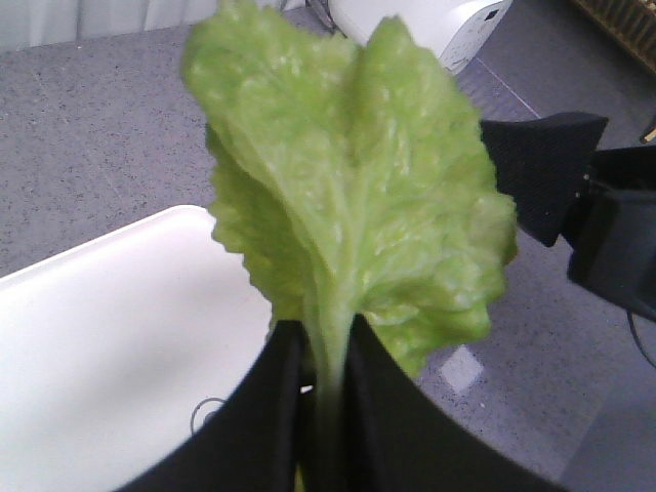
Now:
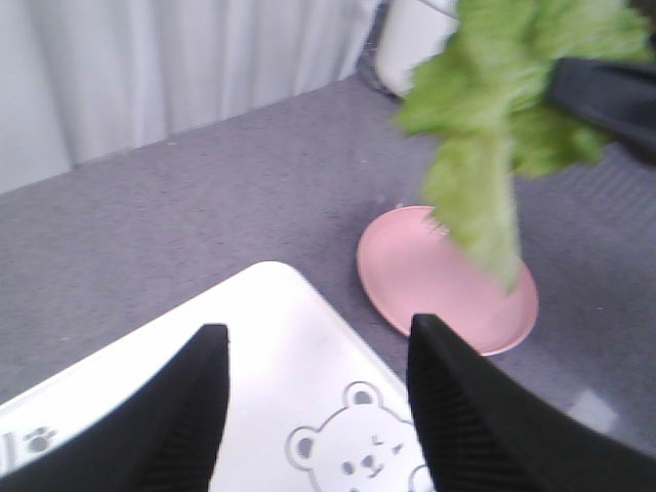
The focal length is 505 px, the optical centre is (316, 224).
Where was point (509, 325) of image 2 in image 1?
hidden
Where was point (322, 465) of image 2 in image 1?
hidden
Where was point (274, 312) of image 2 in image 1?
[190, 265]
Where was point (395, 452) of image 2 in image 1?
hidden
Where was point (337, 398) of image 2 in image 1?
hidden
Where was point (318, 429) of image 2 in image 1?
hidden
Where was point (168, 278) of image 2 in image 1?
[61, 211]
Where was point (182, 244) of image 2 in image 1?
[83, 172]
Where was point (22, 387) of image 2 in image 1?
out of view
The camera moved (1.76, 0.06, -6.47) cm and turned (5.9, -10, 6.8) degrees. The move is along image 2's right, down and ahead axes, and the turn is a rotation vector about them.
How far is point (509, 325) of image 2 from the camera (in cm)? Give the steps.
In image 1: hidden, so can't triangulate
Depth by eye ≈ 54.4 cm
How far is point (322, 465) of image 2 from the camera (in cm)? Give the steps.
In image 1: hidden, so can't triangulate
Depth by eye ≈ 42.4 cm
